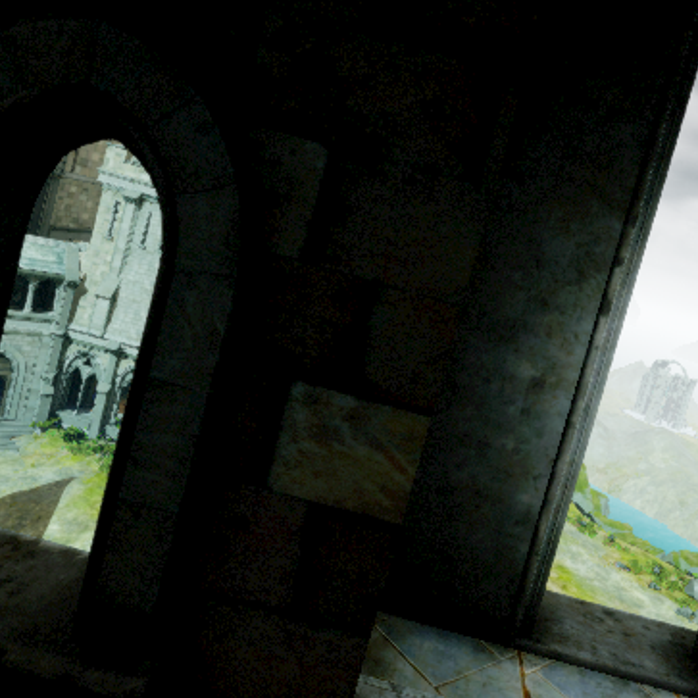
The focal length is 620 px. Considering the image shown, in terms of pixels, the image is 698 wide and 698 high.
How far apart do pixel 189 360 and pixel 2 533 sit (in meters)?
1.43

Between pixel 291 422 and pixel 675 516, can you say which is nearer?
pixel 291 422

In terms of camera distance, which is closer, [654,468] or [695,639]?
[695,639]

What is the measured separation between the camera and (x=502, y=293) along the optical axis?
10.8ft

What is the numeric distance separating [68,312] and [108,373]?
13.5ft

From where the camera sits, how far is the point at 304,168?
7.10 ft

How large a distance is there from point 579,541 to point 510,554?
41239mm

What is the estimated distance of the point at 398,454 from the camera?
2.25 meters

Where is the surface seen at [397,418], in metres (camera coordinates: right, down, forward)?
(0.18, 0.24, 2.23)

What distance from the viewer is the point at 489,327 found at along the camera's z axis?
333cm

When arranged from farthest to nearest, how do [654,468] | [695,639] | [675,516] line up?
[654,468] > [675,516] > [695,639]

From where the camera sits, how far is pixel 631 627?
396 centimetres

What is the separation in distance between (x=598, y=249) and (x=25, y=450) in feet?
127

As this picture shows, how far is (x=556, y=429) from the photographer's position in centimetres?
335

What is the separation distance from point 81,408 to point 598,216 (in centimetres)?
4318

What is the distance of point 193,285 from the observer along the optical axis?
7.39 feet

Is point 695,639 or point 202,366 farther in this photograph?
point 695,639

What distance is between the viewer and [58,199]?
134 feet

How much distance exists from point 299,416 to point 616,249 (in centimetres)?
199

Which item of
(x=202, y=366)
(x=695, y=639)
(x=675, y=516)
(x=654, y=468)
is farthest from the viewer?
(x=654, y=468)

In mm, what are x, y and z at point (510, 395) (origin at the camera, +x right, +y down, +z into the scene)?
(908, 254, 3367)

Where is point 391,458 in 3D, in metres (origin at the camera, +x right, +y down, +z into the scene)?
(0.16, 0.39, 2.26)

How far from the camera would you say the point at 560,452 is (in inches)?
132
